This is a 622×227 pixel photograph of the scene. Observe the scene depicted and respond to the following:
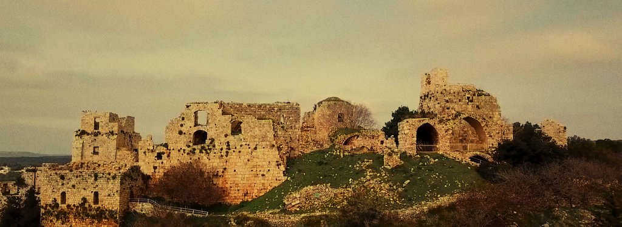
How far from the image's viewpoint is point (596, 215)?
22266 millimetres

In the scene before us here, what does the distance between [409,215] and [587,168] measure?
11.7m

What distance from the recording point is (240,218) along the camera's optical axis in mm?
23969

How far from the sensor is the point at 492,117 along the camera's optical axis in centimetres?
3084

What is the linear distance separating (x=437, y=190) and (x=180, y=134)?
16118mm

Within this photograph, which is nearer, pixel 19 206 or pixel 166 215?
pixel 166 215

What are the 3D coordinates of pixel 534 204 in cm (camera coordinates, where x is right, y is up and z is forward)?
(1067, -434, 2194)

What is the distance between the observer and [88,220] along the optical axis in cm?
2602

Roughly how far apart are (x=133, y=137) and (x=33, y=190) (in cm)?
777

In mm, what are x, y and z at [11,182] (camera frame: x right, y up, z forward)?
(-23132, -5354, 35594)

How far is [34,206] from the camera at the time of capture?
98.5 feet

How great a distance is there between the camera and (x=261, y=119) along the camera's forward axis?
97.0 ft

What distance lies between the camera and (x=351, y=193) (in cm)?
2405

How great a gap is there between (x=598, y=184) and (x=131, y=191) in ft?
86.4

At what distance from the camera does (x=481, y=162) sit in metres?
28.0

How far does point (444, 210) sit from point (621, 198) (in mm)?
9510

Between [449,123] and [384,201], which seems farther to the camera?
[449,123]

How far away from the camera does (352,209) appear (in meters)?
21.6

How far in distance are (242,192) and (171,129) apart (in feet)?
20.2

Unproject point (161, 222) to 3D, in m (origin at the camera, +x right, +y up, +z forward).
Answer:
(-7.82, -5.70, 24.14)
